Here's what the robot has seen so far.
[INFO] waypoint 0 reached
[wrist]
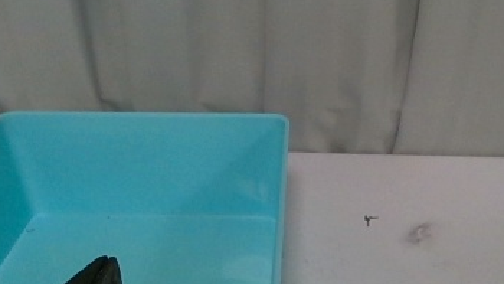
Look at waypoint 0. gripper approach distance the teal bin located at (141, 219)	33.0 centimetres.
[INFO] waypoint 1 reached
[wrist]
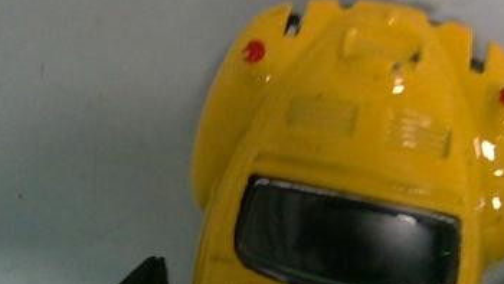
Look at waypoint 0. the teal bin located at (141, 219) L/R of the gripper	Left.
